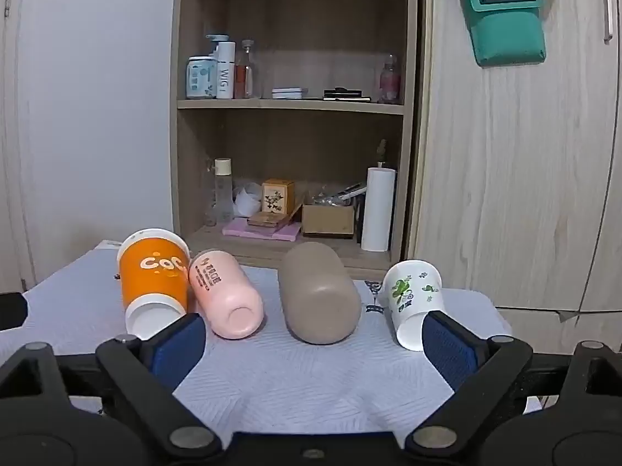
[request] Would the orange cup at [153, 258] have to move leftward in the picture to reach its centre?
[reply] No
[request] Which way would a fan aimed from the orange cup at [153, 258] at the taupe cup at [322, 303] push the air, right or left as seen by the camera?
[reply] Right
